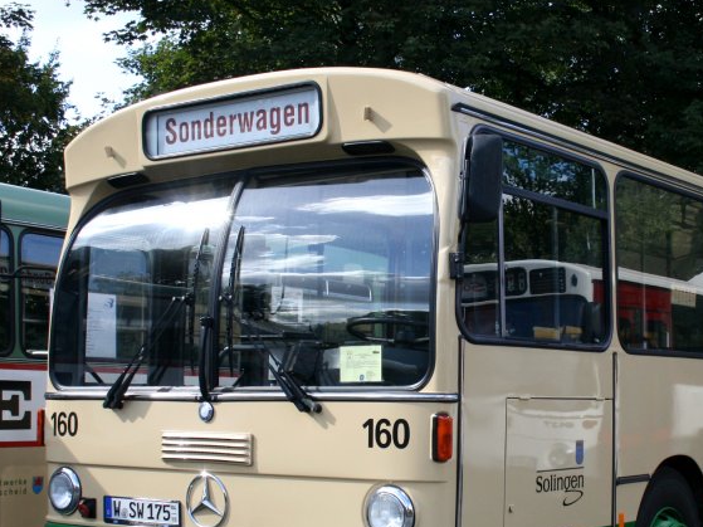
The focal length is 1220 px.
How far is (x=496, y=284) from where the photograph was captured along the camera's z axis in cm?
580

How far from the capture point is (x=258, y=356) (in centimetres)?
584

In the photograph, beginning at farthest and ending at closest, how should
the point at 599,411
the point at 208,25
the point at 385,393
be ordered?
the point at 208,25 > the point at 599,411 > the point at 385,393

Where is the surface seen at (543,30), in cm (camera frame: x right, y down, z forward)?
(297, -359, 1883)

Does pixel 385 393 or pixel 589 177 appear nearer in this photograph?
pixel 385 393

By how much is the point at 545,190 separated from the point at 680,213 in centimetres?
189

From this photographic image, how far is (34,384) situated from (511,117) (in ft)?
16.8

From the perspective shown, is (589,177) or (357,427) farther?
(589,177)

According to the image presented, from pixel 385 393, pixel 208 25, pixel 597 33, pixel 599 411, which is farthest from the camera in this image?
pixel 208 25

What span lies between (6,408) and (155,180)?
11.9 feet

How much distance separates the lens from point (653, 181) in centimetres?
755

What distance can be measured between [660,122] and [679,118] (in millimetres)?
326

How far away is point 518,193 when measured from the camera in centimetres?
612

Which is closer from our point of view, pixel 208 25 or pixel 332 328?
pixel 332 328

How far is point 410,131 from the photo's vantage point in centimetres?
564

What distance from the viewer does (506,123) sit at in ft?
20.0

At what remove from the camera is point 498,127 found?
6.03 meters

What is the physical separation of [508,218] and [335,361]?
1136 millimetres

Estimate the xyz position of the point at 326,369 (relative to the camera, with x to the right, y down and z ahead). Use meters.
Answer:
(-0.11, 0.49, 5.63)

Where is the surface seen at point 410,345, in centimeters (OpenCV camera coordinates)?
(26, 37, 546)

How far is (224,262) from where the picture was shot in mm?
6057

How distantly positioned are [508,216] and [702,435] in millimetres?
2648

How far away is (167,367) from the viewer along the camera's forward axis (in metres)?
6.23
